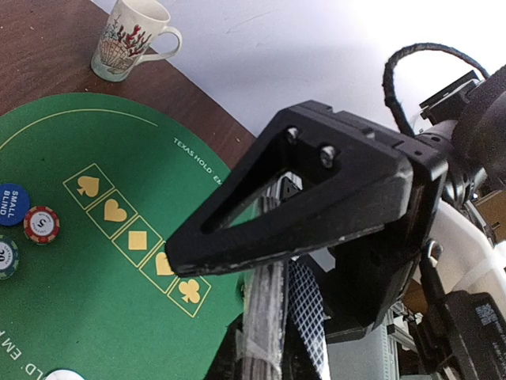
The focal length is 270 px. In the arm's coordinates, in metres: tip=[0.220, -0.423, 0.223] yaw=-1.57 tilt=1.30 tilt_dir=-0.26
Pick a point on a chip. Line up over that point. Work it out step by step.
Chip: pixel (41, 223)
Spot straight below the gripper: (119, 358)
Gap right in the picture ≈ -0.124 m
Gap up in the picture ≈ 0.094 m
Picture right, in the arm's axes = (cos(yaw), sin(yaw)) = (cos(-1.57), sin(-1.57)) = (0.001, -1.000)
Picture up, in the arm's axes = (-sin(yaw), cos(yaw)) = (1.000, 0.001)
Move = gap right * picture right + gap up * picture up = -0.124 * (0.001, -1.000) + 0.094 * (1.000, 0.001) = (0.094, 0.124) m
Target = tip + move = (0.220, -0.423) + (0.094, 0.124) = (0.314, -0.299) m
Length of the move = sqrt(0.094^2 + 0.124^2) = 0.156 m
Lined up already (within 0.02 m)? 0.156 >= 0.02, so no
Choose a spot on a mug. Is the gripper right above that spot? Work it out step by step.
Mug: pixel (136, 21)
Spot straight below the gripper: (119, 358)
Gap right in the picture ≈ -0.180 m (measured parallel to the ground, though from here the point appears right of the landing spot)
Gap up in the picture ≈ 0.354 m
Picture right, in the arm's axes = (cos(yaw), sin(yaw)) = (cos(-1.57), sin(-1.57)) = (0.001, -1.000)
Picture up, in the arm's axes = (-sin(yaw), cos(yaw)) = (1.000, 0.001)
Move = gap right * picture right + gap up * picture up = -0.180 * (0.001, -1.000) + 0.354 * (1.000, 0.001) = (0.354, 0.180) m
Target = tip + move = (0.220, -0.423) + (0.354, 0.180) = (0.574, -0.243) m
Length of the move = sqrt(0.354^2 + 0.180^2) = 0.397 m
Lined up (within 0.02 m)? 0.397 >= 0.02, so no
